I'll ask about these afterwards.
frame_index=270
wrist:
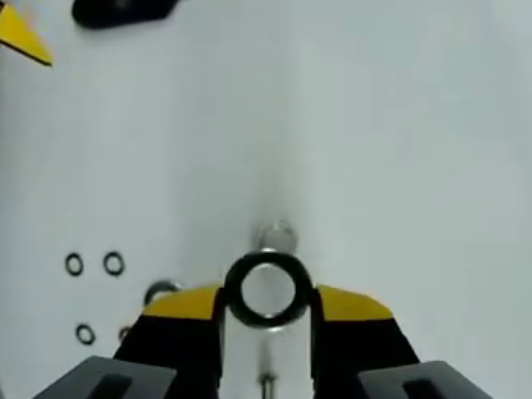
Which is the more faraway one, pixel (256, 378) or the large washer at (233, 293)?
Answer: pixel (256, 378)
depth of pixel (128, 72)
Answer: 23.7cm
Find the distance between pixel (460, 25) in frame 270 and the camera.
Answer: 24.5cm
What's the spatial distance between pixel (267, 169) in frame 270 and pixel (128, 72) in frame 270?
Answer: 14.2cm
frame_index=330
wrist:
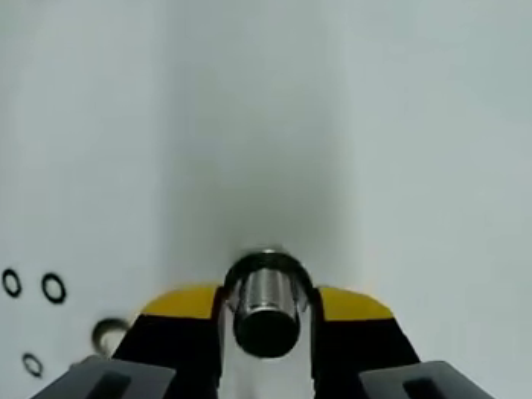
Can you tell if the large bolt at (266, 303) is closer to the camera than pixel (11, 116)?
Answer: yes
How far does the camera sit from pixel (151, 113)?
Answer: 15.0cm
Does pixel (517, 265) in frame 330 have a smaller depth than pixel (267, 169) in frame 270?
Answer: yes
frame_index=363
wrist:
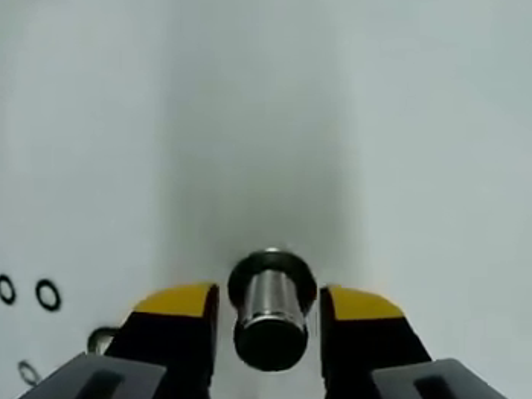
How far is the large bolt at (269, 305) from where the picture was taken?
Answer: 8.9cm
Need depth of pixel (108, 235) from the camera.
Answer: 14.3cm
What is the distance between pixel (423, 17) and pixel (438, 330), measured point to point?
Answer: 16.7cm
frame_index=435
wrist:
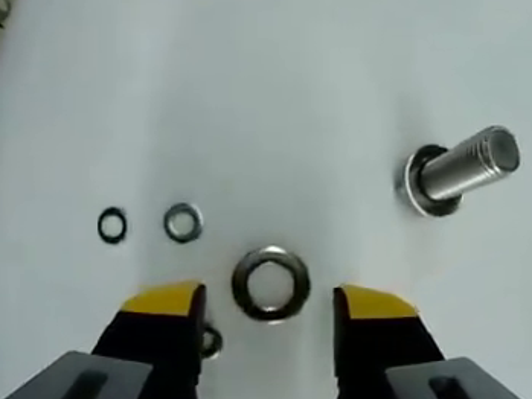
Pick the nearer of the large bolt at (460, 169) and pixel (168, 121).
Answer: the large bolt at (460, 169)
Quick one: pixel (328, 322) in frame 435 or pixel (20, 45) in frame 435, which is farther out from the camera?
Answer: pixel (20, 45) in frame 435
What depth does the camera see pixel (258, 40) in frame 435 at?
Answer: 16.2cm
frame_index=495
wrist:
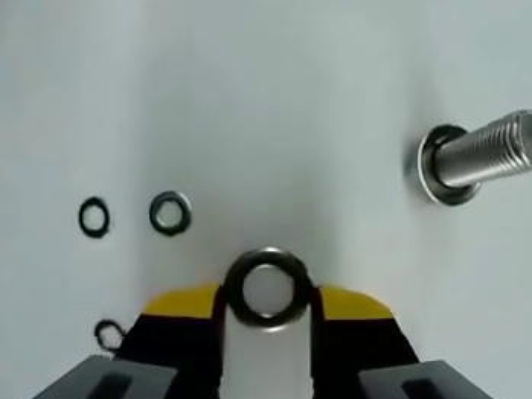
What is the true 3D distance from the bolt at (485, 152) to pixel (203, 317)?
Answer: 9.7cm
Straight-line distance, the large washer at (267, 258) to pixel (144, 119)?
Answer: 8.1cm
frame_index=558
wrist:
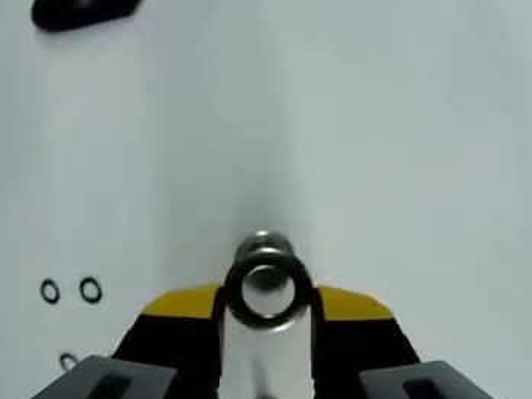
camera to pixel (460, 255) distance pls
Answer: 20.5cm
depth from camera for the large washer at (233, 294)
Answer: 13.4cm
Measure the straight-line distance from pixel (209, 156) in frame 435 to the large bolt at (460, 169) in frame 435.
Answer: 11.1cm
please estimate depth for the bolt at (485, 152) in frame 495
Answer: 8.4cm
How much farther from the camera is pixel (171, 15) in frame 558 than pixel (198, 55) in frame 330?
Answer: 6.2cm
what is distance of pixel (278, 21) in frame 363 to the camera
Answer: 14.3cm
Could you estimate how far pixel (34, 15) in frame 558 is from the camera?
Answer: 18.8cm
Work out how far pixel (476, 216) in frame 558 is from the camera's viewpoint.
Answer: 20.8cm
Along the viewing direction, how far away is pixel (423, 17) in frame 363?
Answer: 14.3cm
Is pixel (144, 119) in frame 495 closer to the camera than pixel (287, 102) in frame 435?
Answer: yes
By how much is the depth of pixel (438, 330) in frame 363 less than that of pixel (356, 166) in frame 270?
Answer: 8.9cm
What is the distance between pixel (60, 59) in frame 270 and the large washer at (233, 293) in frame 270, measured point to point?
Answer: 26.7cm
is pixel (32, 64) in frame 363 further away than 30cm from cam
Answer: no
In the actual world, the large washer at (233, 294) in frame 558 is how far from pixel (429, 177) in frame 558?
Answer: 15.8cm
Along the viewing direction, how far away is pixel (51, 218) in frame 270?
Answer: 22.2cm
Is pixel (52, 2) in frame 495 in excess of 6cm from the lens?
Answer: yes
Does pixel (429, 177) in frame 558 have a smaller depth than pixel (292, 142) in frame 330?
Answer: no
